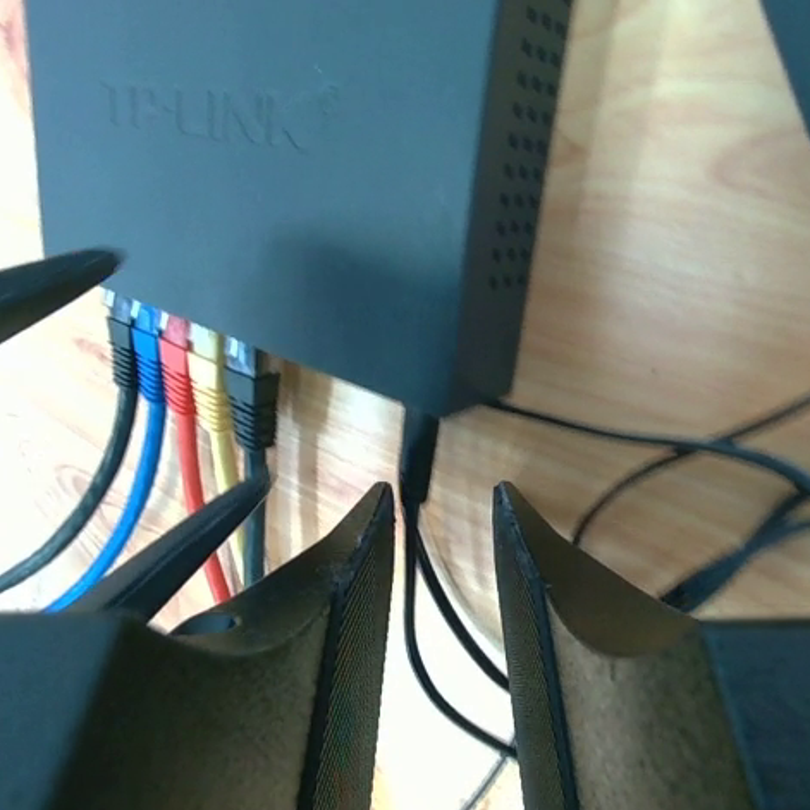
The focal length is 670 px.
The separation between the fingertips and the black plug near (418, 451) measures 17 mm.
